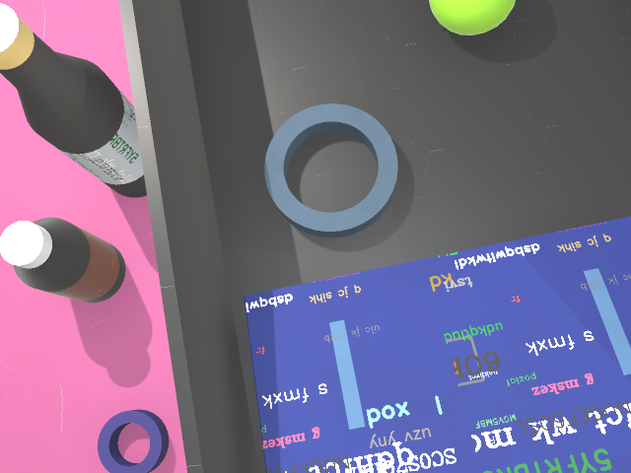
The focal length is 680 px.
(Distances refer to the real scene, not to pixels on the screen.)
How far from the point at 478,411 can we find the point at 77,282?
293 millimetres

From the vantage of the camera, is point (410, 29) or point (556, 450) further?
point (410, 29)

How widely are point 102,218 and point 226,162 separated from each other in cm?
11.6

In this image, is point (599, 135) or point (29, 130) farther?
point (29, 130)

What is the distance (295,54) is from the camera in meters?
0.588

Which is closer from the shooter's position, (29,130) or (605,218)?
(605,218)

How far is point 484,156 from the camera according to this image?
1.827ft

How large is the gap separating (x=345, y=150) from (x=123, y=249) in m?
0.204

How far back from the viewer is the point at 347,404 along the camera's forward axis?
1.477ft

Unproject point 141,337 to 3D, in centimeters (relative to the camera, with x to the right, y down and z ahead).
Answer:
(-14.2, 8.2, 55.1)

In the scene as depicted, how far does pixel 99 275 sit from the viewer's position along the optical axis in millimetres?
513

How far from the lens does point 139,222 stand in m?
0.571

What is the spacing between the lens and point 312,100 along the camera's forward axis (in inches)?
22.77

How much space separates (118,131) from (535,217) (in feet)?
1.073

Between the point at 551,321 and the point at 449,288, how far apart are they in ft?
0.235

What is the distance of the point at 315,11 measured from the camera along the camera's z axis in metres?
0.595

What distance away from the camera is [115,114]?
0.454 m

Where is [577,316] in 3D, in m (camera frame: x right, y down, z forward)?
(0.177, 0.054, 0.458)

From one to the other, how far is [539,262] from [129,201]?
335 millimetres

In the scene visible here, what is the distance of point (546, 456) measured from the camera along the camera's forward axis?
0.420 m

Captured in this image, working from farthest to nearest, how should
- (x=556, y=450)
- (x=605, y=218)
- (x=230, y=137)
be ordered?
(x=230, y=137), (x=605, y=218), (x=556, y=450)

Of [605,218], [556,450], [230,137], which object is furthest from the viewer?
[230,137]

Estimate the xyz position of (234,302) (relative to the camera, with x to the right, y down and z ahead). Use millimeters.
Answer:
(-66, 53, 548)
